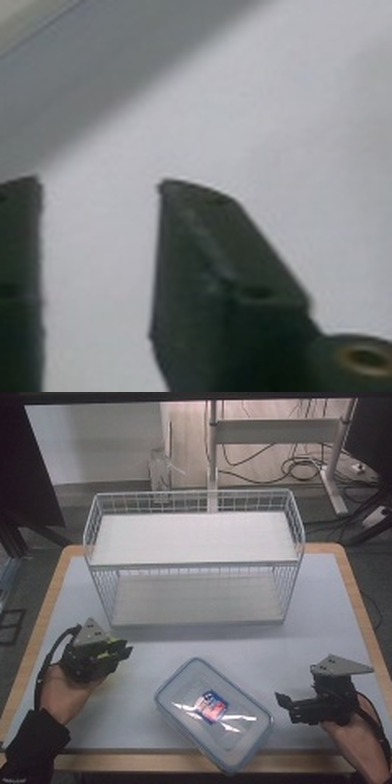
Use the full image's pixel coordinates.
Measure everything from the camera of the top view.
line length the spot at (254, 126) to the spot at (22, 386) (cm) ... 16
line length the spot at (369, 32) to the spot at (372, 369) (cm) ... 20
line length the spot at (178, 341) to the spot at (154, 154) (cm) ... 12
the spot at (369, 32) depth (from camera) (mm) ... 263
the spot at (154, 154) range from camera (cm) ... 22
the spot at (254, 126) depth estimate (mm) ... 233
